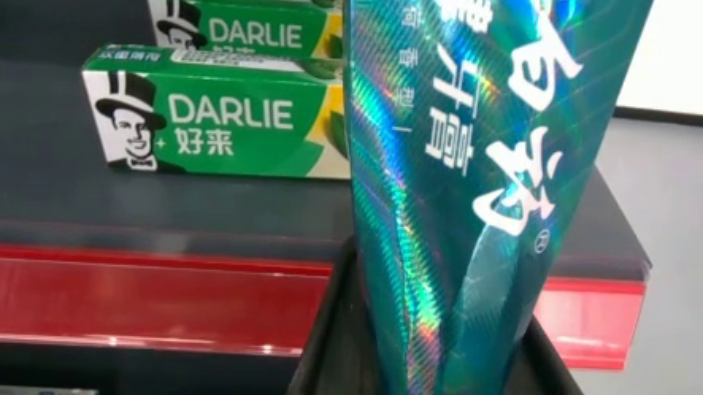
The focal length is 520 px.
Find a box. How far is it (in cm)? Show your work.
Position in the image: (200, 110)
Edges: (213, 173), (220, 53)
Apparent span = sqrt((220 - 213)^2 + (173 - 53)^2) = 120 px
Real span ≈ 5.5 cm
Depth = focal length * real span / apparent span = 520 * 5.5 / 120 = 23.8 cm
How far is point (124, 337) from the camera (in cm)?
22.2
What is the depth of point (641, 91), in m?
2.255
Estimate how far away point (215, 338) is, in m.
0.222
